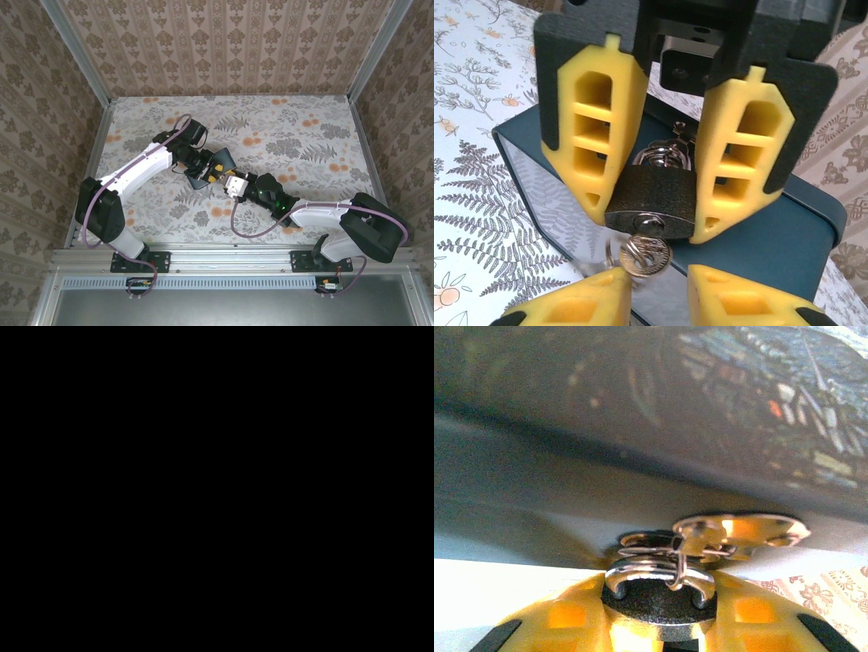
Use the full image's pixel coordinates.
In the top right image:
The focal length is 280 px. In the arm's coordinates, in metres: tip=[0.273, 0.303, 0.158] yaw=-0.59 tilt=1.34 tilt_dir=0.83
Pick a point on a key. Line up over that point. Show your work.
Key: at (645, 255)
Spot straight below the gripper: (660, 278)
Offset right in the image: about -0.009 m
Offset up in the image: about 0.004 m
Image right, in the arm's axes = (cos(yaw), sin(yaw)) = (cos(-0.59), sin(-0.59)) = (0.831, -0.556)
Image up, in the arm's axes = (-sin(yaw), cos(yaw)) = (0.556, 0.831)
Move = offset right * image right + offset up * image up = -0.009 * (0.831, -0.556) + 0.004 * (0.556, 0.831) = (-0.005, 0.008) m
Target = tip + move = (0.273, 0.303) + (-0.005, 0.008) = (0.268, 0.311) m
Distance to move = sqrt((-0.005)^2 + 0.008^2) = 0.009 m
Already lined up (within 0.02 m)? 0.009 < 0.02, so yes
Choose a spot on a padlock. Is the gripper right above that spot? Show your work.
Padlock: at (653, 205)
Spot straight below the gripper: (660, 278)
Offset right in the image: about -0.012 m
Offset up in the image: about 0.016 m
Image right, in the arm's axes = (cos(yaw), sin(yaw)) = (cos(-0.59), sin(-0.59)) = (0.831, -0.556)
Image up, in the arm's axes = (-sin(yaw), cos(yaw)) = (0.556, 0.831)
Move = offset right * image right + offset up * image up = -0.012 * (0.831, -0.556) + 0.016 * (0.556, 0.831) = (-0.001, 0.020) m
Target = tip + move = (0.273, 0.303) + (-0.001, 0.020) = (0.272, 0.323) m
Distance to move = sqrt((-0.001)^2 + 0.020^2) = 0.02002 m
Lined up (within 0.02 m)? 0.02002 >= 0.02, so no
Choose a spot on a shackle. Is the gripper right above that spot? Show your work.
Shackle: at (665, 154)
Spot straight below the gripper: (660, 278)
Offset right in the image: about -0.006 m
Offset up in the image: about 0.047 m
Image right, in the arm's axes = (cos(yaw), sin(yaw)) = (cos(-0.59), sin(-0.59)) = (0.831, -0.556)
Image up, in the arm's axes = (-sin(yaw), cos(yaw)) = (0.556, 0.831)
Move = offset right * image right + offset up * image up = -0.006 * (0.831, -0.556) + 0.047 * (0.556, 0.831) = (0.021, 0.042) m
Target = tip + move = (0.273, 0.303) + (0.021, 0.042) = (0.294, 0.345) m
Distance to move = sqrt(0.021^2 + 0.042^2) = 0.047 m
Lined up (within 0.02 m)? 0.047 >= 0.02, so no
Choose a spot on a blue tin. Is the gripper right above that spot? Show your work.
Blue tin: at (761, 251)
Spot straight below the gripper: (660, 278)
Offset right in the image: about 0.042 m
Offset up in the image: about 0.017 m
Image right, in the arm's axes = (cos(yaw), sin(yaw)) = (cos(-0.59), sin(-0.59)) = (0.831, -0.556)
Image up, in the arm's axes = (-sin(yaw), cos(yaw)) = (0.556, 0.831)
Move = offset right * image right + offset up * image up = 0.042 * (0.831, -0.556) + 0.017 * (0.556, 0.831) = (0.044, -0.009) m
Target = tip + move = (0.273, 0.303) + (0.044, -0.009) = (0.317, 0.294) m
Distance to move = sqrt(0.044^2 + (-0.009)^2) = 0.045 m
Lined up (within 0.02 m)? 0.045 >= 0.02, so no
